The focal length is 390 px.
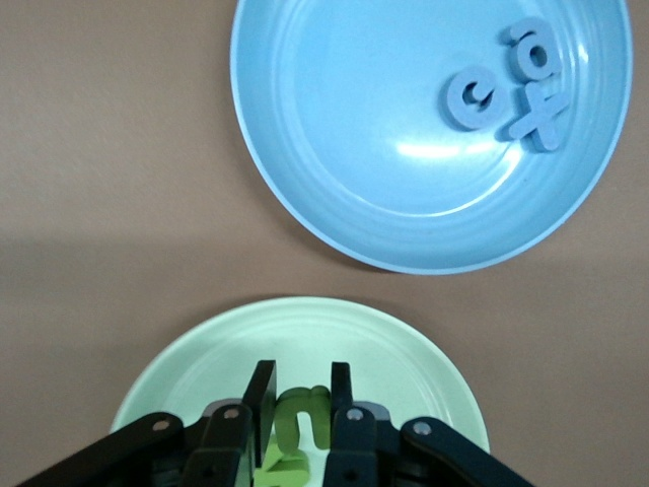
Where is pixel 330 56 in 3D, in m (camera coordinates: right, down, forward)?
(0.001, -0.102, 0.207)

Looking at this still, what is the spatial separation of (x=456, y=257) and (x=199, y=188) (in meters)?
0.142

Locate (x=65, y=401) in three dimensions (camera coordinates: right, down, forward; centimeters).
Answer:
(-14.6, 8.5, 21.6)

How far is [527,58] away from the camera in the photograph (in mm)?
208

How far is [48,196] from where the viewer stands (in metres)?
0.206

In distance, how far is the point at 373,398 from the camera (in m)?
0.222

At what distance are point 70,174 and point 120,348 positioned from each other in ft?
0.320

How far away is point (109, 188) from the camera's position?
209 mm

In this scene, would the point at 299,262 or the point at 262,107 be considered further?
the point at 299,262

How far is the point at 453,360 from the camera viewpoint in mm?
230

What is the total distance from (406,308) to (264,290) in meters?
0.082

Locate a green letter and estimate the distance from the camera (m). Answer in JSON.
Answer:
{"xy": [288, 414], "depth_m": 0.152}

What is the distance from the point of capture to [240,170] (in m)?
0.213

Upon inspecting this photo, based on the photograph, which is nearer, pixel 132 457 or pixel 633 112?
pixel 132 457

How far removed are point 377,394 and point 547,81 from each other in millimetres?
196

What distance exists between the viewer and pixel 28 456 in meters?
0.217

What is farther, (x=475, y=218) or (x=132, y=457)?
(x=475, y=218)

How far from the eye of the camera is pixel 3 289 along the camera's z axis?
209 mm
